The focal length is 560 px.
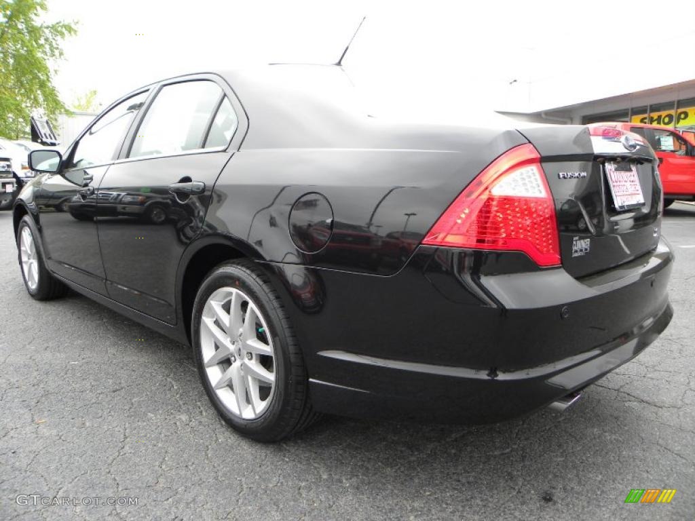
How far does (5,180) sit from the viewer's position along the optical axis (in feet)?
34.4

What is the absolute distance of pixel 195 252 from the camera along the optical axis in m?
2.31

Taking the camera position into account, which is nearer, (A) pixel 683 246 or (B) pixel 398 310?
(B) pixel 398 310

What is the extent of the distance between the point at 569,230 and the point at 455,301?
1.49 ft

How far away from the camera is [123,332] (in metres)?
3.55

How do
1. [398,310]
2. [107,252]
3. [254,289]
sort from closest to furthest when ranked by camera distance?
[398,310] < [254,289] < [107,252]

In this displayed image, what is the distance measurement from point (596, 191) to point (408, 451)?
46.2 inches

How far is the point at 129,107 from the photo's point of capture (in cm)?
321

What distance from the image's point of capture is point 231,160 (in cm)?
225

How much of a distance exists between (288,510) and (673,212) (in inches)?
518

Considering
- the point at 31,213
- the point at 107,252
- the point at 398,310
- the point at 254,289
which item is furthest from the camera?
the point at 31,213

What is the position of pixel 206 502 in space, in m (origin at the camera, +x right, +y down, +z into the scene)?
(-0.46, 0.80, 1.83)

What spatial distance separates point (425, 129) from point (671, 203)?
12.1 meters

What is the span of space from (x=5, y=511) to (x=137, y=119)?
202 cm

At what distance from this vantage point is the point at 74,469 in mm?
2020

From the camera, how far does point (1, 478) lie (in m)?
1.96

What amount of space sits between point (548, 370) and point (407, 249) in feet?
1.81

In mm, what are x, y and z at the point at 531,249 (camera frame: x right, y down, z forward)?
(540, -33, 1633)

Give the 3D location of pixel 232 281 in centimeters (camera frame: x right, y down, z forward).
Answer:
(-44, 8, 212)

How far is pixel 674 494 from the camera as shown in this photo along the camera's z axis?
1854 mm

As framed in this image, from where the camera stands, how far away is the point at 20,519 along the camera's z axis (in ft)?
5.73

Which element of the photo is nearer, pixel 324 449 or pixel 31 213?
pixel 324 449

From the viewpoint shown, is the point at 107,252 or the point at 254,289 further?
the point at 107,252
